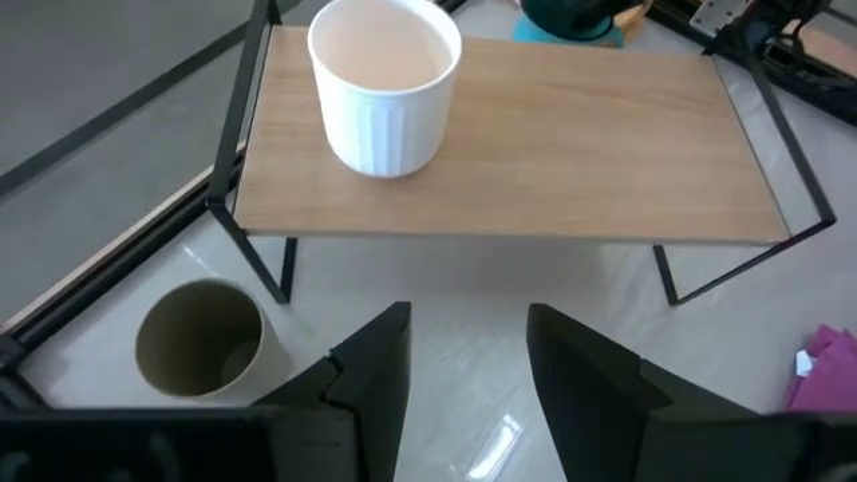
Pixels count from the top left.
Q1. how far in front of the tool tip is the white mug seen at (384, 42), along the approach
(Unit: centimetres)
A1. 21.0 centimetres forward.

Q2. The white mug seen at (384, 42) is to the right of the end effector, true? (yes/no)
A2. No

